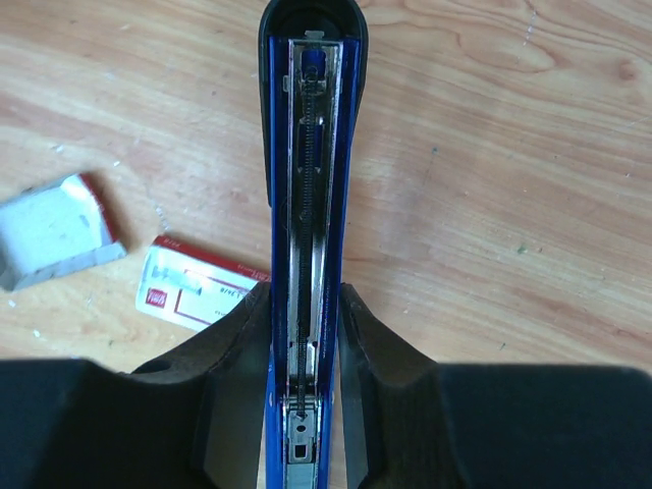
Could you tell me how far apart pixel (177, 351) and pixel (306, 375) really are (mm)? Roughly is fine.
67

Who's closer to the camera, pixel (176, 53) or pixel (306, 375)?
pixel (306, 375)

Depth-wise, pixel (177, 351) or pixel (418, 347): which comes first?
pixel (177, 351)

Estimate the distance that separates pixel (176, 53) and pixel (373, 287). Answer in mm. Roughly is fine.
147

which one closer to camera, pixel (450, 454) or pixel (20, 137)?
pixel (450, 454)

